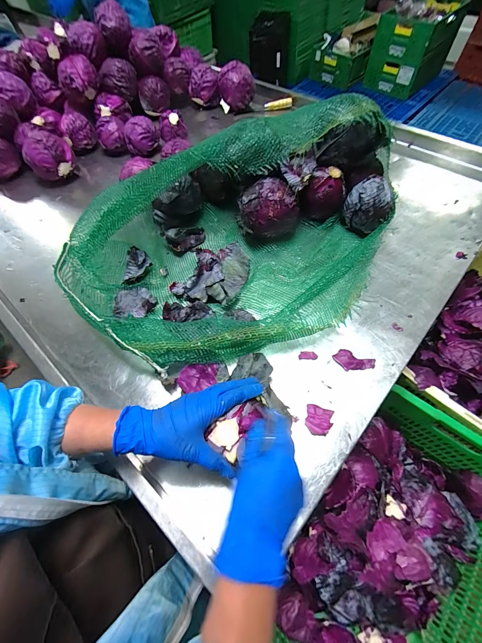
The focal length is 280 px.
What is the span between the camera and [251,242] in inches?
26.32

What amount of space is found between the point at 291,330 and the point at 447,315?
0.522m

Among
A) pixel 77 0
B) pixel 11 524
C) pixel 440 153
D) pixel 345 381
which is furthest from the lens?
pixel 77 0

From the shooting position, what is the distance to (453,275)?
58.2 centimetres

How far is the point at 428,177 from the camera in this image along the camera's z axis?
0.784m

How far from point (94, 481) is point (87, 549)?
0.204 ft

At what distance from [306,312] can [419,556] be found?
54.6 centimetres

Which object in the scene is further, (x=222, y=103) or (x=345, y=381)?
(x=222, y=103)

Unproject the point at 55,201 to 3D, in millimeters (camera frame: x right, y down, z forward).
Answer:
(-530, -342, 796)

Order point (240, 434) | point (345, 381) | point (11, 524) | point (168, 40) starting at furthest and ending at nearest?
point (168, 40), point (345, 381), point (240, 434), point (11, 524)

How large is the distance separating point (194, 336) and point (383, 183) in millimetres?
507

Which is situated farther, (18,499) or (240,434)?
(240,434)

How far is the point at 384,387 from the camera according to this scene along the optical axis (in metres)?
0.475

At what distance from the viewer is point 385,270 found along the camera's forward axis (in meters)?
0.603

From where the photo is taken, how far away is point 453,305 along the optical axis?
0.750m

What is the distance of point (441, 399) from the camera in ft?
2.120

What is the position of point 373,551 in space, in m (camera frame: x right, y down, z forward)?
(0.264, 0.458, 0.556)

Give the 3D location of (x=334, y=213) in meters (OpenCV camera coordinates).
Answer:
(0.221, -0.255, 0.660)

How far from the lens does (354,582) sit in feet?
1.843

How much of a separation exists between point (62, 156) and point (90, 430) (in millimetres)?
810

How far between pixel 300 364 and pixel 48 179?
34.60 inches

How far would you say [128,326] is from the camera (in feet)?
1.520

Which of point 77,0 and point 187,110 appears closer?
point 187,110
